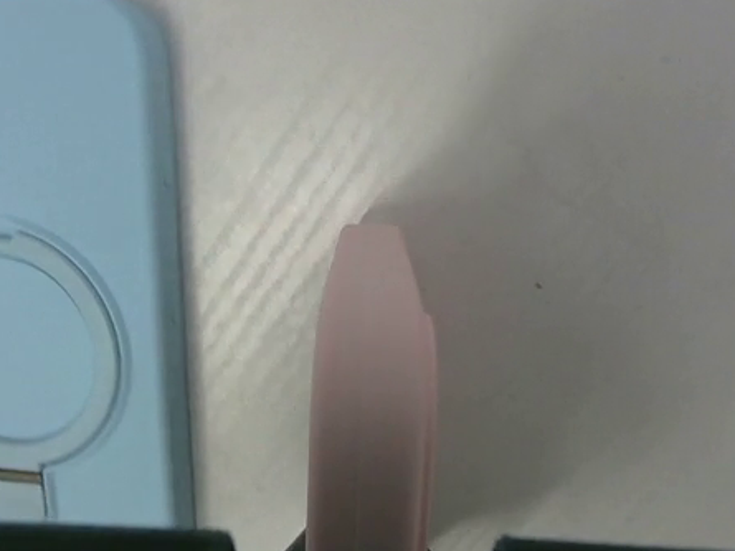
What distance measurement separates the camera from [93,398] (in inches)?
5.52

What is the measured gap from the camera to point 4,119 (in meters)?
0.12

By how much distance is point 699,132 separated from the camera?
0.12m

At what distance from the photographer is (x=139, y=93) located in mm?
119

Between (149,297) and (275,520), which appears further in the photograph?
(275,520)

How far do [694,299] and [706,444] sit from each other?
3.3cm

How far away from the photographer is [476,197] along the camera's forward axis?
0.415ft

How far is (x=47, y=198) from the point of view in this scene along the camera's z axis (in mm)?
126

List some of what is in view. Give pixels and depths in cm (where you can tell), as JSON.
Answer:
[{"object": "pink-edged phone", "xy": [370, 403]}, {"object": "blue case", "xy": [17, 271], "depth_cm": 13.3}]

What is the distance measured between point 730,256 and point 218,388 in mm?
110

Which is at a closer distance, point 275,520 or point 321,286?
point 321,286

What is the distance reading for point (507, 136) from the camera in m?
0.12

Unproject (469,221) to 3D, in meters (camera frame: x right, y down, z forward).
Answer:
(0.020, -0.011, 0.128)

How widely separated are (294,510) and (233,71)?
102mm

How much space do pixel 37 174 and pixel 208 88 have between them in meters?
0.04

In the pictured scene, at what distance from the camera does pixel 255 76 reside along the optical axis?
124mm

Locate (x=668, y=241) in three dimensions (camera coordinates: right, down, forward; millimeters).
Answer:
(57, -7, 124)

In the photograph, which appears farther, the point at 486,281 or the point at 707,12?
the point at 486,281
